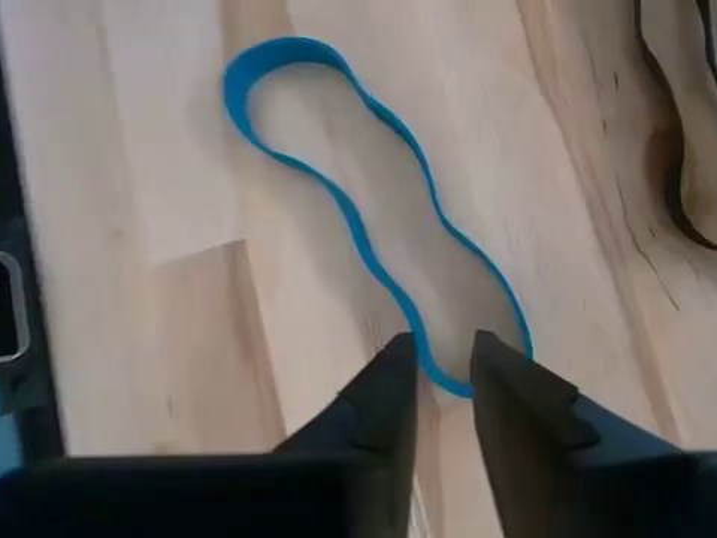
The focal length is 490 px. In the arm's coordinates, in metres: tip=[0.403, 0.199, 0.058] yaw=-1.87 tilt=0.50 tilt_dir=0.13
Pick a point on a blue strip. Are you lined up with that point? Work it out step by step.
Blue strip: at (283, 51)
Where the gripper would land: (473, 337)
Gap right in the image: about -0.070 m
Gap up in the image: about 0.107 m
Image right, in the arm's axes = (cos(yaw), sin(yaw)) = (cos(-1.87), sin(-1.87)) = (-0.295, -0.956)
Image up, in the arm's axes = (-sin(yaw), cos(yaw)) = (0.956, -0.295)
Move = gap right * image right + gap up * image up = -0.070 * (-0.295, -0.956) + 0.107 * (0.956, -0.295) = (0.123, 0.035) m
Target = tip + move = (0.403, 0.199) + (0.123, 0.035) = (0.526, 0.234) m
Distance to move = sqrt(0.123^2 + 0.035^2) = 0.128 m
Lined up (within 0.02 m)? 0.128 >= 0.02, so no
